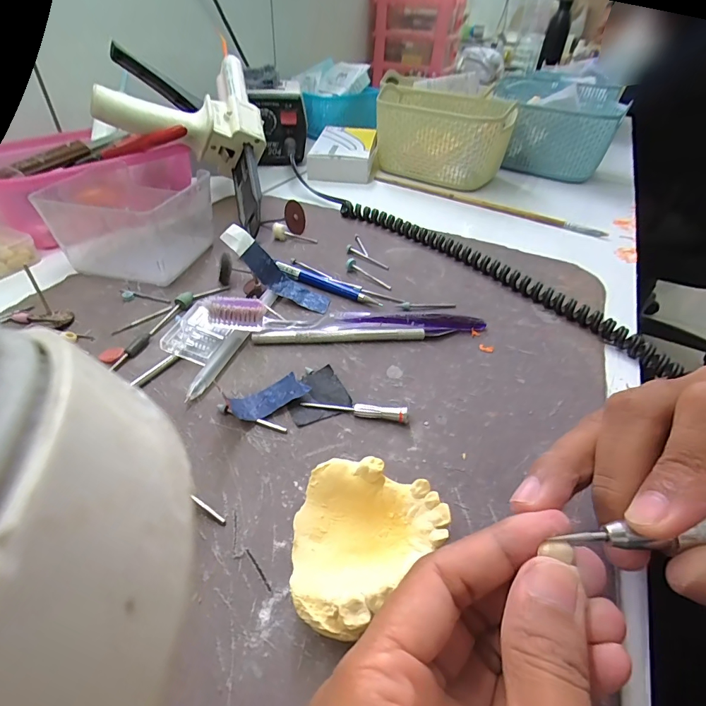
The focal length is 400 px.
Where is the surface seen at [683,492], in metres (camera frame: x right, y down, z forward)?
(0.091, 0.038, 0.112)

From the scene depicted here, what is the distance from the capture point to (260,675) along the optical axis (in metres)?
0.138

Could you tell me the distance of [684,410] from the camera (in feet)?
0.393

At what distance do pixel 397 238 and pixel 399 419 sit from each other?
231 millimetres

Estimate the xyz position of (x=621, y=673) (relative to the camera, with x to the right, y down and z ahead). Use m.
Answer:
(0.071, 0.084, 0.106)

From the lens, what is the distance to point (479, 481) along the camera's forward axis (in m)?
0.198

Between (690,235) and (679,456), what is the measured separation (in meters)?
1.512

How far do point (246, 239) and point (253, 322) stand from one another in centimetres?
6.8

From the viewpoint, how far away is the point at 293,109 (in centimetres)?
50.7

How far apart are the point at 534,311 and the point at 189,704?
0.303m

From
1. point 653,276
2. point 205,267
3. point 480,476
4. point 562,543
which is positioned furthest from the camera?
point 653,276

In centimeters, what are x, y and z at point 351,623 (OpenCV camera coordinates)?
(0.0, 9.0, 13.5)

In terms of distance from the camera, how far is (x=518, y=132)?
1.759 feet

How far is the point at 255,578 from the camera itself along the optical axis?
0.160 m

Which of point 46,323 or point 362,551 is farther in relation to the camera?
point 46,323

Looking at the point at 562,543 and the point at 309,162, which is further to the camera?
the point at 309,162

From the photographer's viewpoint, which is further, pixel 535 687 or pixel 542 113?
pixel 542 113

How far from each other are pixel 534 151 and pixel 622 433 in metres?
0.530

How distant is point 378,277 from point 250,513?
21.6 cm

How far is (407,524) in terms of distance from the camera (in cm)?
16.7

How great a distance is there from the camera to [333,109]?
2.005 feet

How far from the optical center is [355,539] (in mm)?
170

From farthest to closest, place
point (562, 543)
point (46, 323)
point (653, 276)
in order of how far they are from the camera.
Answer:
point (653, 276)
point (46, 323)
point (562, 543)
